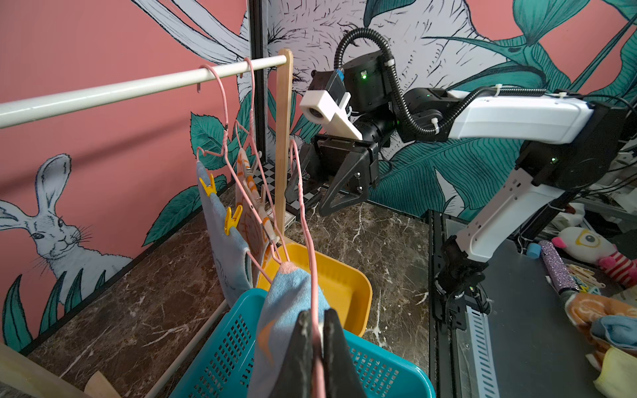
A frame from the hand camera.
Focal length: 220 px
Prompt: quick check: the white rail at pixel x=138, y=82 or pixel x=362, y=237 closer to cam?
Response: The white rail at pixel x=138, y=82.

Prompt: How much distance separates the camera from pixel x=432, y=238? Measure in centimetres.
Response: That's 74.5 centimetres.

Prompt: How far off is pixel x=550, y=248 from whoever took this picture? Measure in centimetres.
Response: I'd say 70.7 centimetres.

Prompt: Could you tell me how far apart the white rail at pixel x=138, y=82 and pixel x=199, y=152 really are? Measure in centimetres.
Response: Around 54.1 centimetres, point to point.

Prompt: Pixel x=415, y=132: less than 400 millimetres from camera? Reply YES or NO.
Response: YES

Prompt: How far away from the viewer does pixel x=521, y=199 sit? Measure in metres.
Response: The depth is 0.386 metres.

